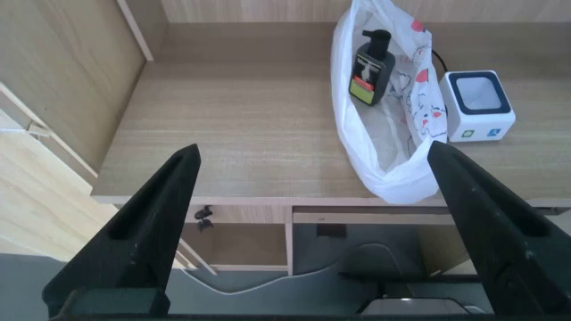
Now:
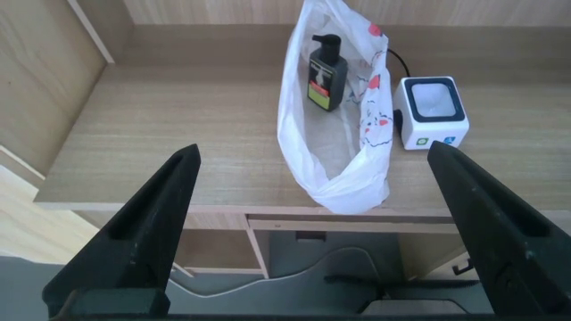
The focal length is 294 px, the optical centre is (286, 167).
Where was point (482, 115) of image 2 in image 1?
[523, 108]
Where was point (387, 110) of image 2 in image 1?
[439, 102]
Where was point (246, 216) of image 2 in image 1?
[293, 208]
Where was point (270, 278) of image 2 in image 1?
[293, 275]
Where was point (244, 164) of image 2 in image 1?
[294, 157]
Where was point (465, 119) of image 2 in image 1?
[511, 111]
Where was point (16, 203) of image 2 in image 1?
[63, 199]
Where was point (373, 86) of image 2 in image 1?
[422, 79]
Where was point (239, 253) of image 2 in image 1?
[266, 250]
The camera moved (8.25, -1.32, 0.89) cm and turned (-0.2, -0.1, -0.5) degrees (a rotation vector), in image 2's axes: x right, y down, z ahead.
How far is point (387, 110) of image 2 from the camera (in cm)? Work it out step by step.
In image 1: (439, 102)
Lens distortion: small
Without the rotation = (439, 102) rotated by (0.2, 0.1, 0.5) degrees = (440, 102)
Disparity in x = 440 - 387 = 53 px
Pixels from centre = 440 - 286 = 154 px
Depth = (focal length * move right - pixels from centre * move ahead) / disparity = (294 * 8.25 - 154 * 0.89) / 53 = (2425.5 - 137.06) / 53 = 2288.44 / 53 = 43.2 cm
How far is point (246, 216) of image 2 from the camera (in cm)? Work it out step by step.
In image 1: (293, 208)
Lens distortion: small
Without the rotation = (293, 208) rotated by (0.2, 0.1, 0.5) degrees = (293, 207)
Disparity in x = 293 - 246 = 47 px
Pixels from centre = 293 - 286 = 7 px
Depth = (focal length * move right - pixels from centre * move ahead) / disparity = (294 * 8.25 - 7 * 0.89) / 47 = (2425.5 - 6.23) / 47 = 2419.27 / 47 = 51.5 cm
